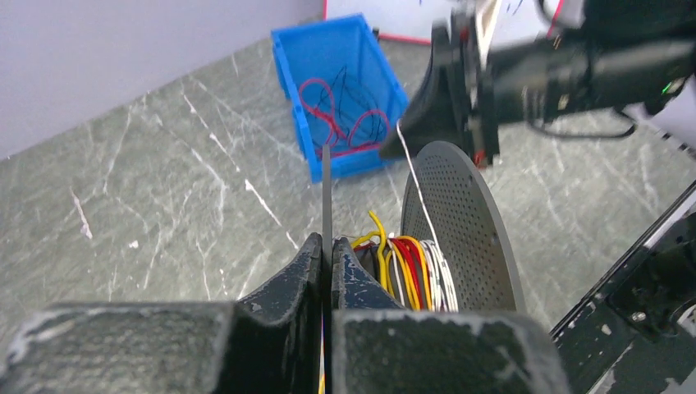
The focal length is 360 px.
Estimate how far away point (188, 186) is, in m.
0.543
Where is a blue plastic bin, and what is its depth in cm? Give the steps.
Position in the image: (327, 49)
Edge pixels: (322, 21), (368, 170)
Apparent span = √((368 - 322)² + (170 - 21)²) = 156 px
Physical span ≈ 25.2 cm
Distance = focal length × physical span / apparent span = 360 × 25.2 / 156 = 58.2 cm
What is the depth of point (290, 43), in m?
0.563
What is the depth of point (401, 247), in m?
0.187
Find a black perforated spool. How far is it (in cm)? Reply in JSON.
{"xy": [460, 205], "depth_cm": 17.4}
